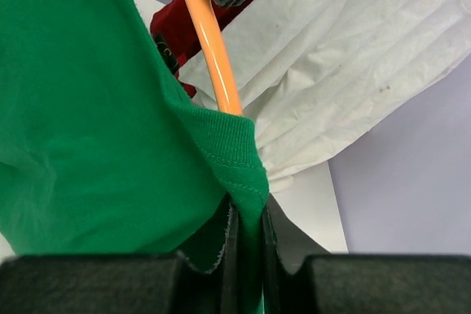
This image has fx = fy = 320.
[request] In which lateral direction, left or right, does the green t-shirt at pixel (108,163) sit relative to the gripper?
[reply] left
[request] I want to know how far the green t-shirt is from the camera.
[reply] about 15.7 cm
